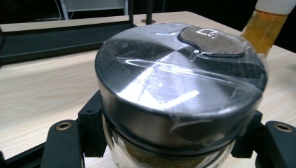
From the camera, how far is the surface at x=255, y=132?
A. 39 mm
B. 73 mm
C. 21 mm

B

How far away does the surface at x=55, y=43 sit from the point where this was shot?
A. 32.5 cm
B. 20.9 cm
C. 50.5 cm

A

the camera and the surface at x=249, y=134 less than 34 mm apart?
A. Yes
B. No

B

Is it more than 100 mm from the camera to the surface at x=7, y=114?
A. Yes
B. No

A

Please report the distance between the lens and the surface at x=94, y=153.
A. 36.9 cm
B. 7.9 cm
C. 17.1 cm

B

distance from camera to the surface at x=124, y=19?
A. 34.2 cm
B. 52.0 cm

B

